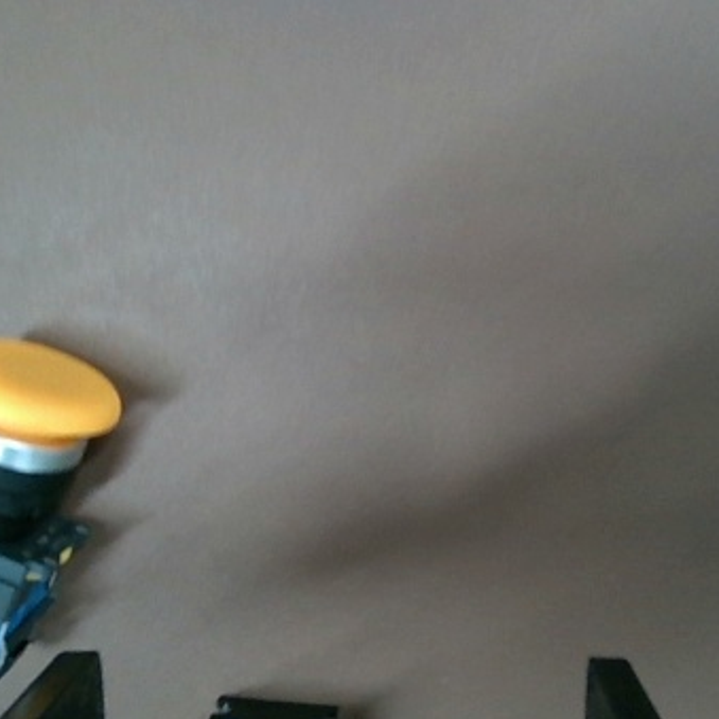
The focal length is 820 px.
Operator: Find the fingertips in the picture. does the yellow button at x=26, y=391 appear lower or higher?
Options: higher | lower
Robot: higher
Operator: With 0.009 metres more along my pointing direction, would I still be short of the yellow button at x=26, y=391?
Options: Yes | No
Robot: Yes
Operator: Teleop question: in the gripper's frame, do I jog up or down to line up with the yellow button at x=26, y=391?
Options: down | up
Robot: up
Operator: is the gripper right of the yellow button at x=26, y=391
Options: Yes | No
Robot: Yes
